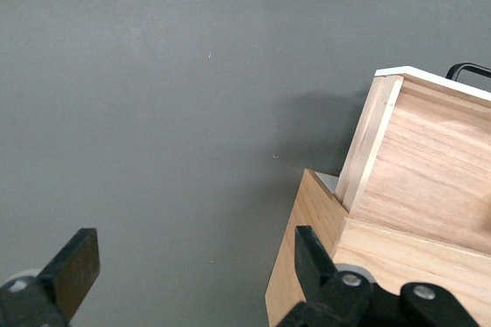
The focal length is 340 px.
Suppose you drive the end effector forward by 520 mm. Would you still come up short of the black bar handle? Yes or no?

No.

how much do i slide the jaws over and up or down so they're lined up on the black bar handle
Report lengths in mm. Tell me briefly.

The move is 298 mm to the right and 98 mm up.

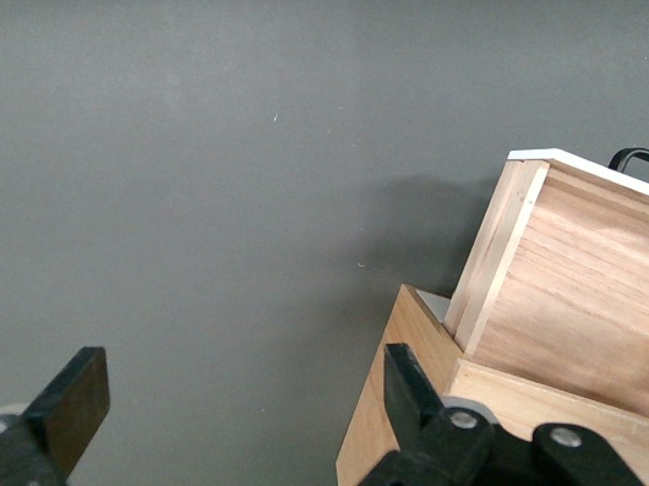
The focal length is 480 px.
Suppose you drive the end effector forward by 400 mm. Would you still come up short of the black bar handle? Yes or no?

No.

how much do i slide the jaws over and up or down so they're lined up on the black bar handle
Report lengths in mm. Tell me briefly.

The move is 310 mm to the right and 76 mm up.

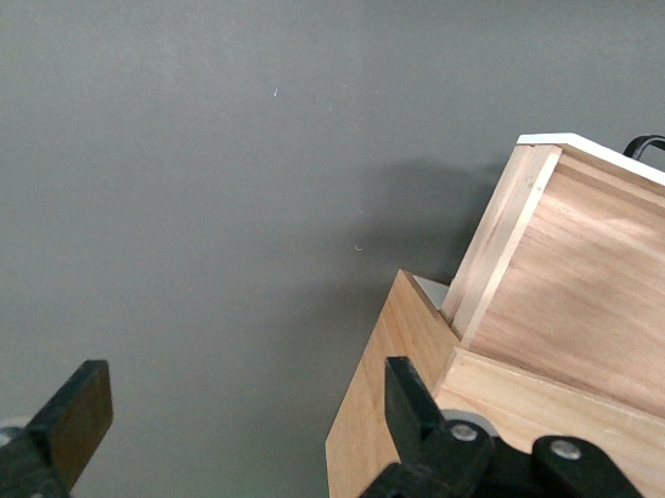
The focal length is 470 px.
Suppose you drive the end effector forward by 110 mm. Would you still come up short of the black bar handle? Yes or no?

Yes.

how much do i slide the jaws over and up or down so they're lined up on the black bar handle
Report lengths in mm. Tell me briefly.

The move is 313 mm to the right and 100 mm up.

